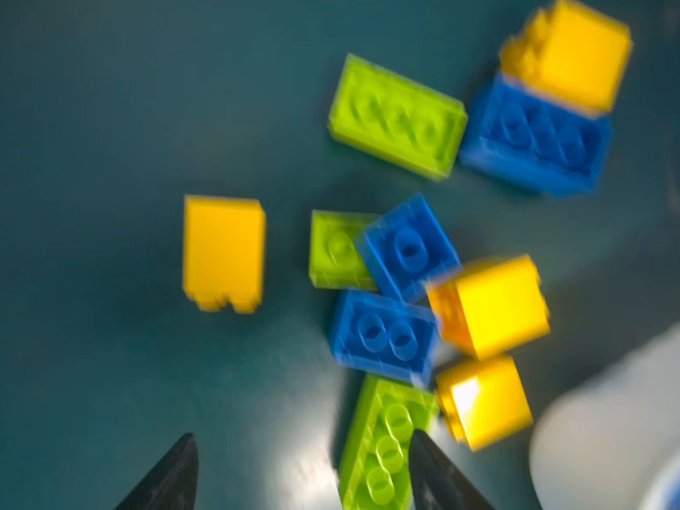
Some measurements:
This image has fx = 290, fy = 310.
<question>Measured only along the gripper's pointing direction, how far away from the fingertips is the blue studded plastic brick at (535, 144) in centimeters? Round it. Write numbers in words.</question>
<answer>Nine centimetres</answer>
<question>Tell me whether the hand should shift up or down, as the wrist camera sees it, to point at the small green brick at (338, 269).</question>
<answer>Up</answer>
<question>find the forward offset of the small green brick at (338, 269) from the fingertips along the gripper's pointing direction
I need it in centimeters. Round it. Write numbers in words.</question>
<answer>Seven centimetres</answer>
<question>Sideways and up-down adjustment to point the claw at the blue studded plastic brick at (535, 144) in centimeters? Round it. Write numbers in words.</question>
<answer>Right: twelve centimetres, up: eight centimetres</answer>
